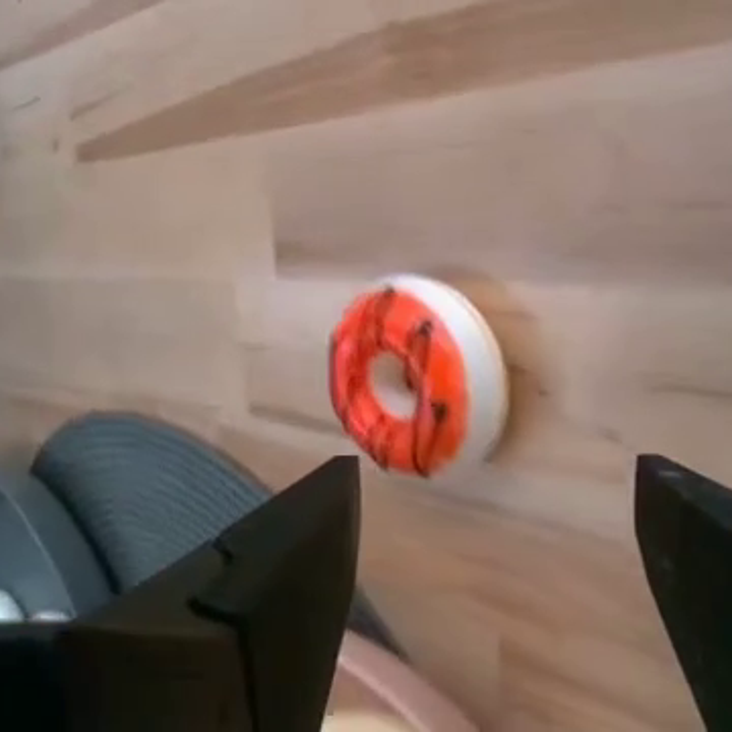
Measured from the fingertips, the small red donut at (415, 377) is 6 cm away.
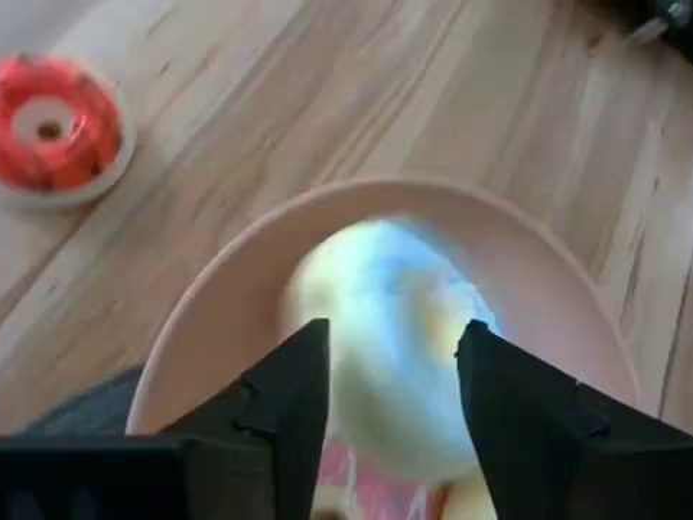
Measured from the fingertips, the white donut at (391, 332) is 2 cm away.
